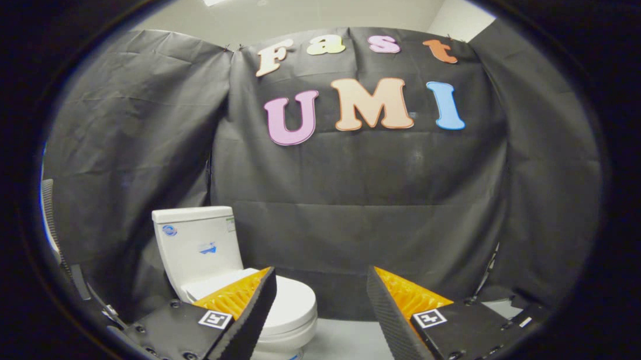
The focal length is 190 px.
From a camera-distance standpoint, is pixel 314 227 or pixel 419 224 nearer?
pixel 419 224

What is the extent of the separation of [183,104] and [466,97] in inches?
55.65

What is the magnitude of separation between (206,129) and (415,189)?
1.082 m

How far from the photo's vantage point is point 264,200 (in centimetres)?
91.0

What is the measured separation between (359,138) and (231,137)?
68.0 cm

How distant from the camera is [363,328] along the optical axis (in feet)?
2.045

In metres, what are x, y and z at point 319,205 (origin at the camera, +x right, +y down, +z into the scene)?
(-0.007, 0.127, 0.834)

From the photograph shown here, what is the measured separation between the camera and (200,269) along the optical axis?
0.522 m

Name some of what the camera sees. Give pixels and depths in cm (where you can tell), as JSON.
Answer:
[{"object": "grey floor", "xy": [352, 341]}, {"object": "black cloth wall", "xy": [357, 201], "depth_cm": 79.0}, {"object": "white toilet", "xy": [228, 271], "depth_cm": 64.2}]

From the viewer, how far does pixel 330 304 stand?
76.0cm

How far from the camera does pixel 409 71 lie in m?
0.731

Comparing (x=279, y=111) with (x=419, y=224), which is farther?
(x=279, y=111)

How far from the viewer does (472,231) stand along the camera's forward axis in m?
0.609

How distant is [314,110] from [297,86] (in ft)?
0.693

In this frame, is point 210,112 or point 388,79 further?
point 210,112

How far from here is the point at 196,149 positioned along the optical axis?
838mm

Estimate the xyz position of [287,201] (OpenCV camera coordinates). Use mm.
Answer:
(-154, 112, 877)

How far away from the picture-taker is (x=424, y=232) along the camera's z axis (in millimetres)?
695
